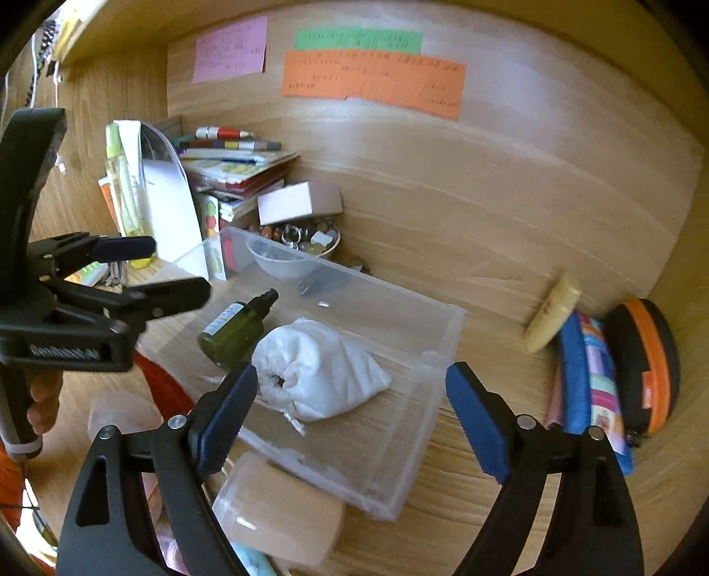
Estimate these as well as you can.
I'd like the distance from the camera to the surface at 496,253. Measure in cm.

27.9 centimeters

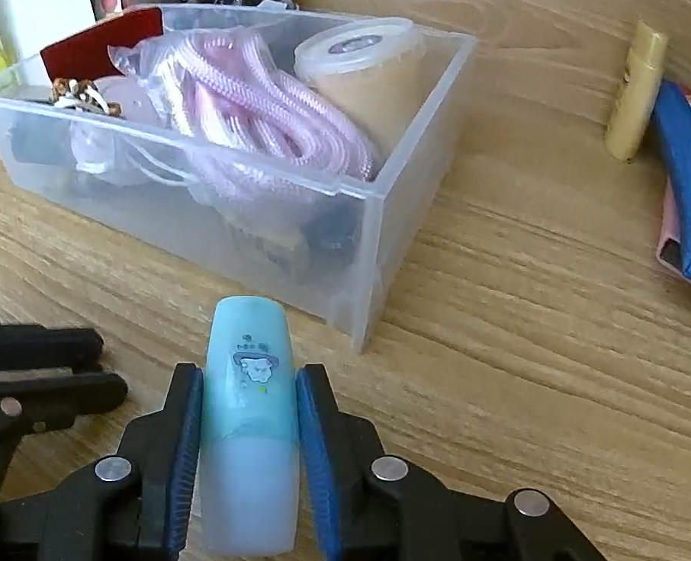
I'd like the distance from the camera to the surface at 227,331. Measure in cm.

12.4 centimeters

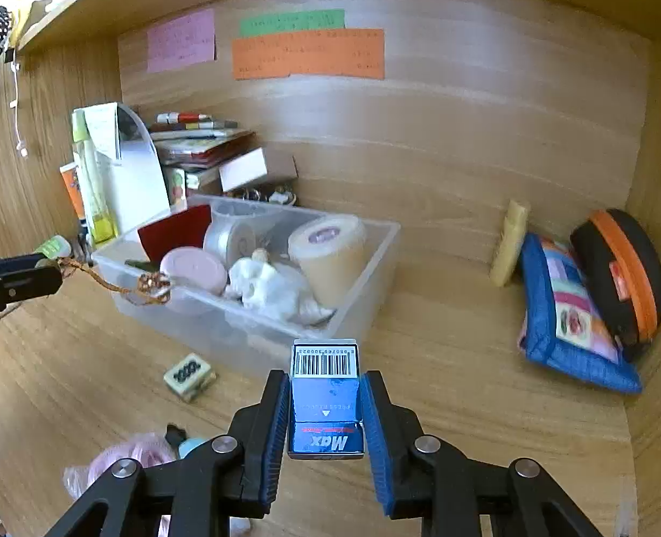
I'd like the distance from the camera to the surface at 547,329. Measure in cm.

21.5 centimeters

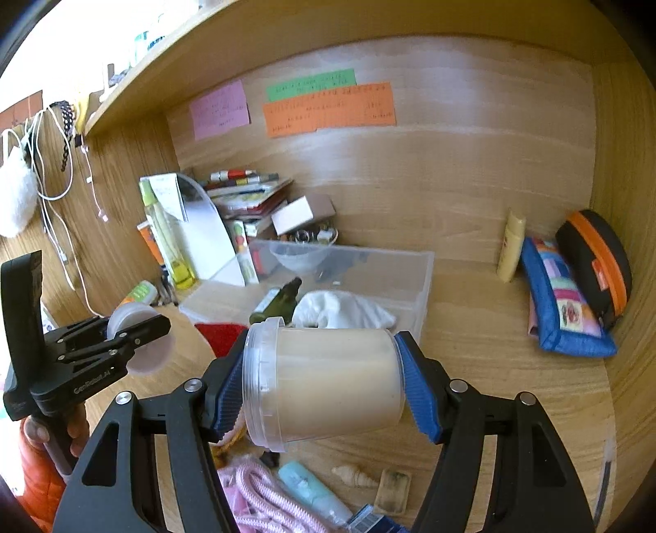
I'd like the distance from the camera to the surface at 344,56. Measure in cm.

25.2 centimeters

